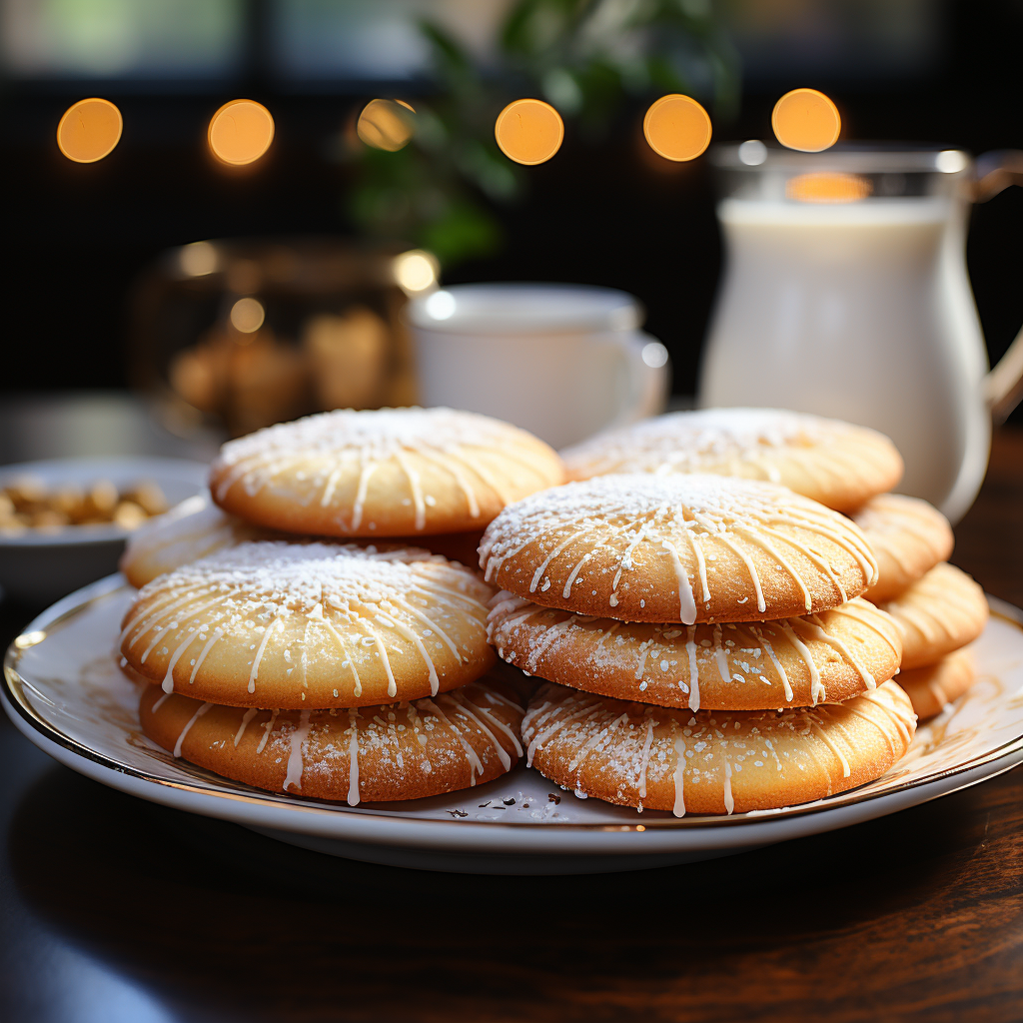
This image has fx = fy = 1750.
Roughly how long would you say the golden brown cookie at <701, 656> is in cm? Format: JSON
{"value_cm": 8.6}

Estimate the physical length of the white ceramic mug at <538, 356> from the picture. (Unit: cm) Format: JSON
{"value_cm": 9.0}

What's the length of the vector from the white ceramic mug at <538, 356> to the golden brown cookie at <701, 656> in cm? Format: JSON
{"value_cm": 24.7}

camera to the golden brown cookie at <701, 656> distance pls
(Unit: cm) Format: JSON
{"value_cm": 36.6}

